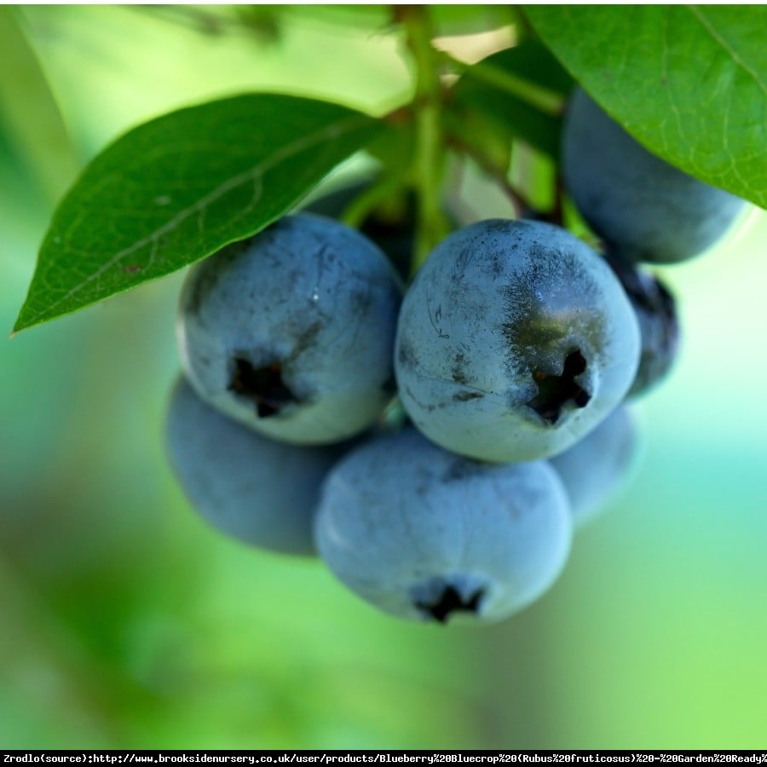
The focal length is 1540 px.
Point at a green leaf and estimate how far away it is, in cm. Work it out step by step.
Pixel: (185, 193)
Edge pixels: (14, 329), (343, 106)
Apparent span = √((343 − 14)² + (329 − 106)²) = 397 px
Real span ≈ 2.5 cm
Distance from the camera = focal length × real span / apparent span = 1540 × 2.5 / 397 = 9.7 cm
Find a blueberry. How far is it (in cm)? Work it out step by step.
Pixel: (442, 530)
Edge pixels: (320, 512), (568, 548)
Apparent span = √((568 − 320)² + (548 − 512)²) = 251 px
Real span ≈ 1.6 cm
Distance from the camera = focal length × real span / apparent span = 1540 × 1.6 / 251 = 9.8 cm
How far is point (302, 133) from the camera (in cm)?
10.4
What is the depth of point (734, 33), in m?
0.092
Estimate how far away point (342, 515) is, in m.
0.101
